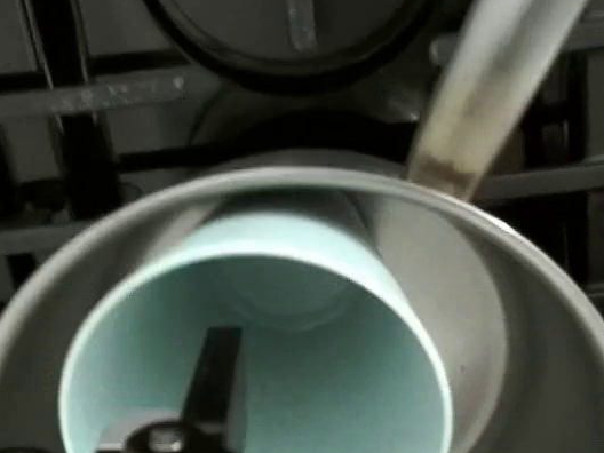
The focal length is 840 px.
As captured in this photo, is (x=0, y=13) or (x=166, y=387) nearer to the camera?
(x=166, y=387)

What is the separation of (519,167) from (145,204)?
0.521 ft

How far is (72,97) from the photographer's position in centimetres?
29.8

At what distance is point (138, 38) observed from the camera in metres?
0.33

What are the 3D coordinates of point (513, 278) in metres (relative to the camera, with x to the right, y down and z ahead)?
(0.075, 0.019, 0.295)

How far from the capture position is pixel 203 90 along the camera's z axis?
0.33 meters

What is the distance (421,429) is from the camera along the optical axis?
0.20 metres

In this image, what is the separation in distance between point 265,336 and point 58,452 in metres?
0.09

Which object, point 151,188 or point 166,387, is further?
point 151,188

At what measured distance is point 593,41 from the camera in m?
0.29

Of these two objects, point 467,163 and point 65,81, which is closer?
point 467,163

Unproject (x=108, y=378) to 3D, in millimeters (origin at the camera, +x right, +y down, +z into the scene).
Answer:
(-50, 39, 214)

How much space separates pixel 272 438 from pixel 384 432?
0.04 meters

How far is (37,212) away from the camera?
0.34m

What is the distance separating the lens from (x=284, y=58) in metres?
0.32

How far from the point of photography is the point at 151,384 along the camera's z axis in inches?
9.28

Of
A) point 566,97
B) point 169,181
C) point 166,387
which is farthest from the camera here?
point 169,181

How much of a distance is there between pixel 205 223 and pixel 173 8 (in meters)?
0.14

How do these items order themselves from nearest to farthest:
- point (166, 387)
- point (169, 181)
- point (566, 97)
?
point (166, 387) < point (566, 97) < point (169, 181)

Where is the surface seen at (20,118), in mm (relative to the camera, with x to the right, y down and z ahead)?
(-100, -38, 302)

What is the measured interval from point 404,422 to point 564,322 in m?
0.07

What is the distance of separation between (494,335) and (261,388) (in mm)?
95

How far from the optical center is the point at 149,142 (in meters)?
0.34
